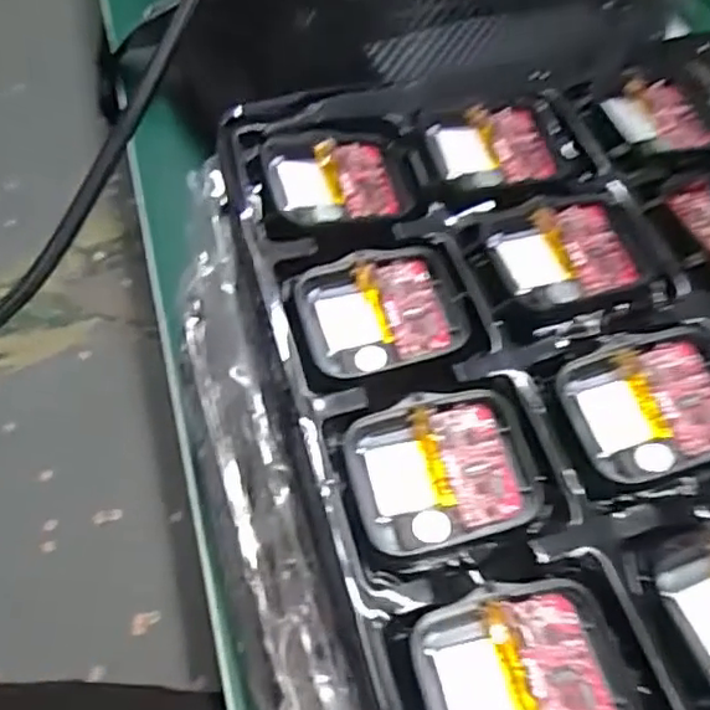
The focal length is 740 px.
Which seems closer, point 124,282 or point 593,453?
point 593,453

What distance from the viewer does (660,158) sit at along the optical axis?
0.233 metres

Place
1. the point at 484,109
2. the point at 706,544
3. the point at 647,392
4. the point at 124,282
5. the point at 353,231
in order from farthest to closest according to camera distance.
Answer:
the point at 124,282 > the point at 484,109 > the point at 353,231 > the point at 647,392 > the point at 706,544

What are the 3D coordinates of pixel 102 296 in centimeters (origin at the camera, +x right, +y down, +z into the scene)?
(-40.5, -9.3, 122.3)

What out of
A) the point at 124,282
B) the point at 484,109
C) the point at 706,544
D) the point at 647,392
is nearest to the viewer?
the point at 706,544

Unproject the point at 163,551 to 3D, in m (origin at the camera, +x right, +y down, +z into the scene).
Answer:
(-0.255, 0.266, 1.000)

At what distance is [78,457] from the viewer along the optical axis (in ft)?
3.527

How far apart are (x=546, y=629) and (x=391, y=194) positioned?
0.437 feet

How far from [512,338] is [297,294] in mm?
60

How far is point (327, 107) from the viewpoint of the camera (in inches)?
9.43

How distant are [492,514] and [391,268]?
76 millimetres

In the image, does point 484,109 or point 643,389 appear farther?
point 484,109

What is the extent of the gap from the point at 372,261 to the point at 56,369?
105.2 cm

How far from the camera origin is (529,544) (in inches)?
6.59

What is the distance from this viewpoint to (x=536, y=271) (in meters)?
0.208

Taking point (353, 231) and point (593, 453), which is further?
point (353, 231)

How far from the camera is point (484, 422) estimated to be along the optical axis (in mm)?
185

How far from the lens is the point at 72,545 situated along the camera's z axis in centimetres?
100.2

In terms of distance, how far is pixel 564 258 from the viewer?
0.693ft

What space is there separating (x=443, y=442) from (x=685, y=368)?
2.60 inches

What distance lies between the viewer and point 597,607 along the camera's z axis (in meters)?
0.161

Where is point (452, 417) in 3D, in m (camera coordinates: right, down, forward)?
(0.025, 0.016, 0.186)

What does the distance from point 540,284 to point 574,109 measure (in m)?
0.079
